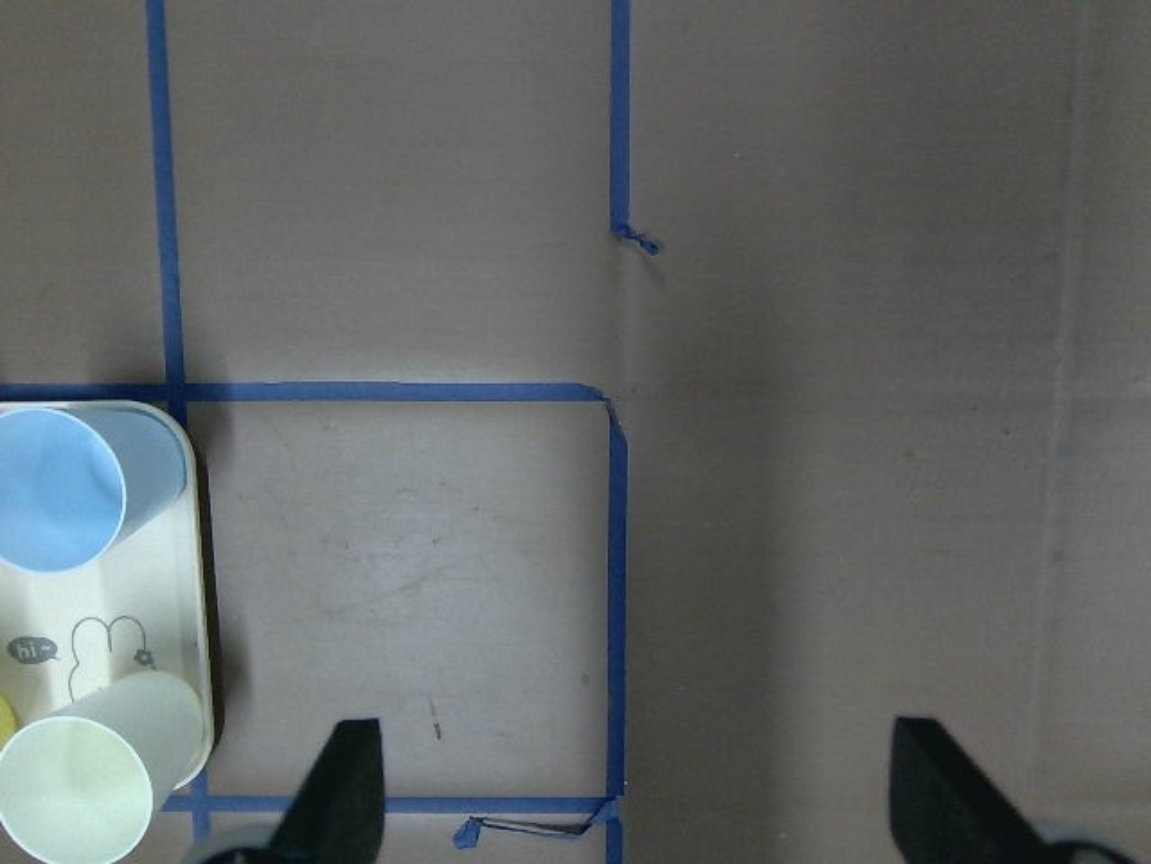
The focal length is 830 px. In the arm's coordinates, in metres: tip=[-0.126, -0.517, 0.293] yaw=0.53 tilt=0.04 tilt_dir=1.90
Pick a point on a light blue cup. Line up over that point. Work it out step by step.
Light blue cup: at (85, 472)
Going straight down, the gripper lands at: (602, 499)
Offset right in the image ≈ -0.280 m
Offset up in the image ≈ 0.020 m
Image right, in the arm's axes = (cos(yaw), sin(yaw)) = (cos(0.53), sin(0.53)) = (0.863, 0.506)
Image up, in the arm's axes = (-sin(yaw), cos(yaw)) = (-0.506, 0.863)
Move = offset right * image right + offset up * image up = -0.280 * (0.863, 0.506) + 0.020 * (-0.506, 0.863) = (-0.252, -0.124) m
New position = tip + move = (-0.126, -0.517) + (-0.252, -0.124) = (-0.378, -0.641) m
Distance to move = sqrt((-0.252)^2 + (-0.124)^2) = 0.281 m
Lined up before the move (within 0.02 m)? 0.281 >= 0.02, so no
